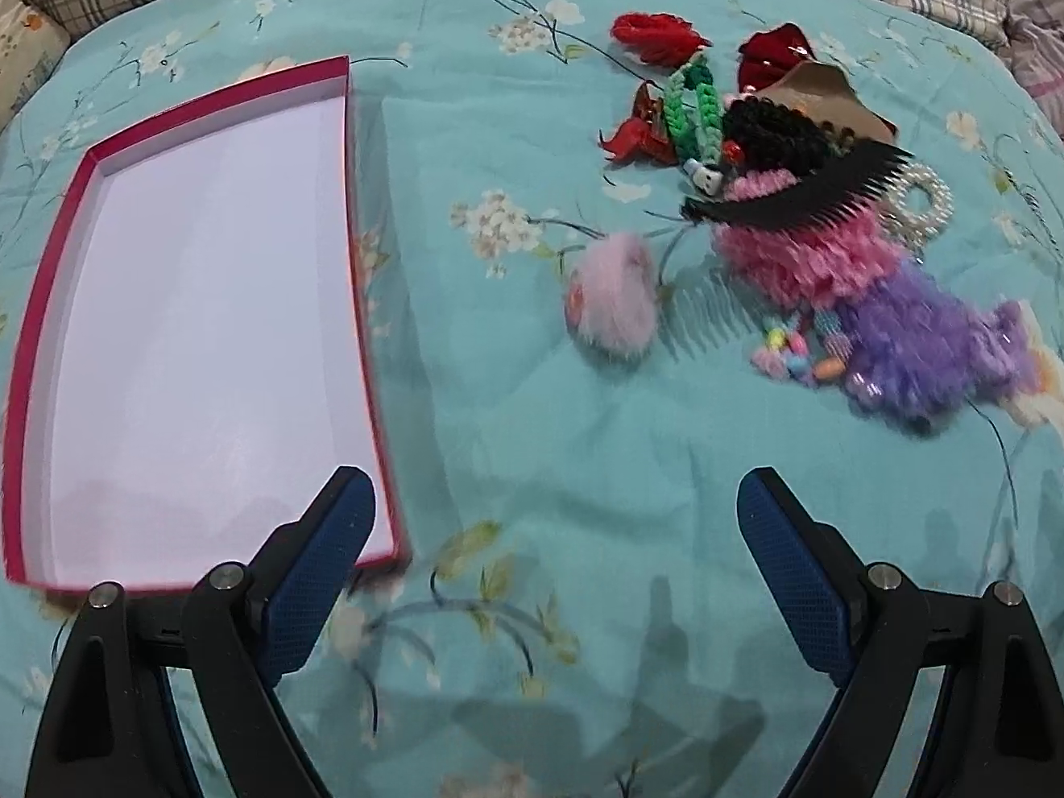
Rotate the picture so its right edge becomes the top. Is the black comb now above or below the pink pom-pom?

Above

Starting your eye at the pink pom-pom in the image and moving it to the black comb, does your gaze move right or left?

Right

